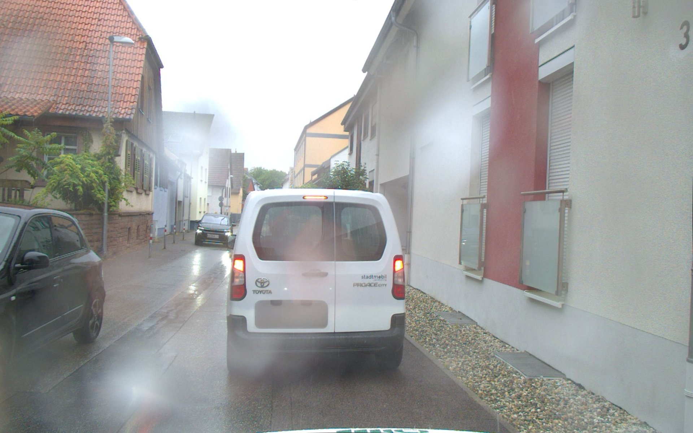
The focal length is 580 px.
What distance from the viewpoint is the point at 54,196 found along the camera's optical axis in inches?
726

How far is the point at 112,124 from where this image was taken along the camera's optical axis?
18475 millimetres

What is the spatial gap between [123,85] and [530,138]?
53.6 ft

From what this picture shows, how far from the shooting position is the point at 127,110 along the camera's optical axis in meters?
18.9

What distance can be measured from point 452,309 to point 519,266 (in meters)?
2.80

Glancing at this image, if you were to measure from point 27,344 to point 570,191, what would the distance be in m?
5.19

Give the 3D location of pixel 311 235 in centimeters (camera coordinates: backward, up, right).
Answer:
(-547, -20, -38)

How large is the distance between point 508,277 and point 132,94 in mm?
15782

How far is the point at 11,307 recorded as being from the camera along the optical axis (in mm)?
4725

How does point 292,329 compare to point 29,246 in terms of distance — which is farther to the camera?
point 29,246

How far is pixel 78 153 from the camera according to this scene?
18621 mm

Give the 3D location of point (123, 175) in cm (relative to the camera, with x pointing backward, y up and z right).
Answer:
(-1813, 110, -711)

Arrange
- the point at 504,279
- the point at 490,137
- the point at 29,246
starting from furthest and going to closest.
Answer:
the point at 490,137 > the point at 504,279 > the point at 29,246

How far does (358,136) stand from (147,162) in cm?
951

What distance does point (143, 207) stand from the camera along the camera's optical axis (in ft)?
79.3

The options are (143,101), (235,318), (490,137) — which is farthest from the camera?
(143,101)

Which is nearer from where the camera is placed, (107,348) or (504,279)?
(107,348)

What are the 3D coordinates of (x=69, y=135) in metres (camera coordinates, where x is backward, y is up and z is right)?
(-18.67, 2.36, -9.05)

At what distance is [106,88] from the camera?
63.5 feet

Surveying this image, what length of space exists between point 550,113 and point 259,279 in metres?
3.93

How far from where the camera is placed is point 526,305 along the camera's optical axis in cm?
709

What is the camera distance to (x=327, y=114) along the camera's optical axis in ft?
178

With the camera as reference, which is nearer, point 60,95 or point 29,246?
point 29,246
